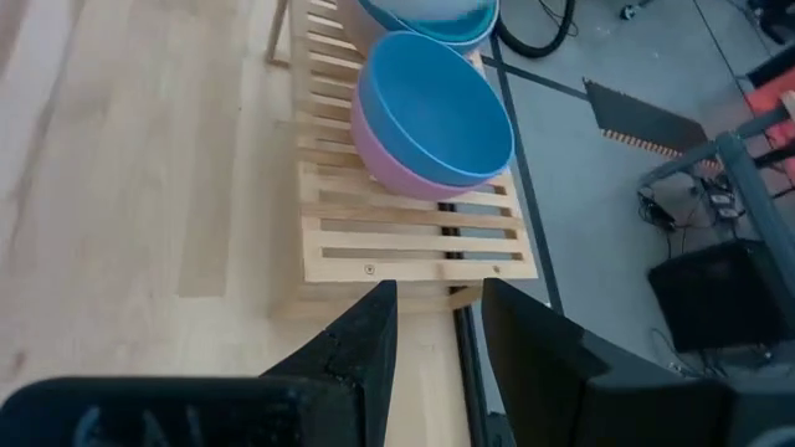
Which side of the fingers is the pink bowl seen at (390, 173) on, and how far over? (in mm) Roughly is fine.
left: 18 mm
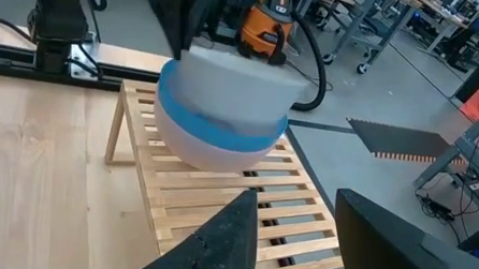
Which side of the fingers is the blue bowl seen at (220, 136) on, and how far over? (in mm) Roughly is fine.
left: 57 mm
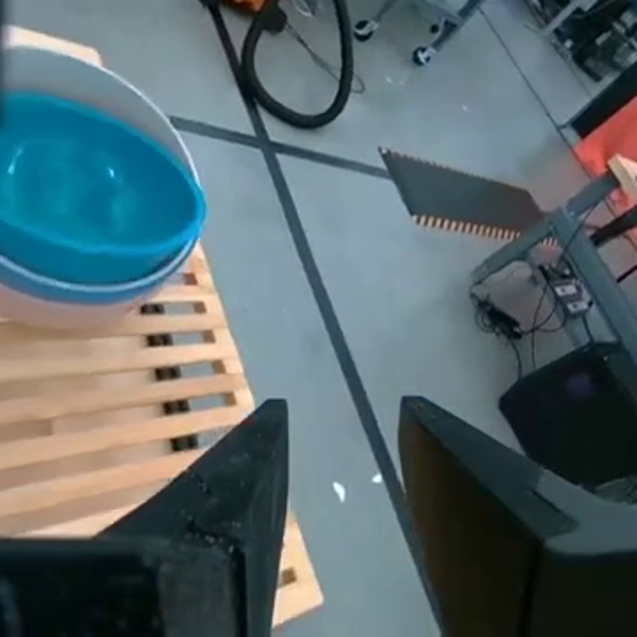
Which side of the fingers is the blue bowl seen at (76, 195) on, and how far over? (in mm) Roughly is fine.
left: 151 mm
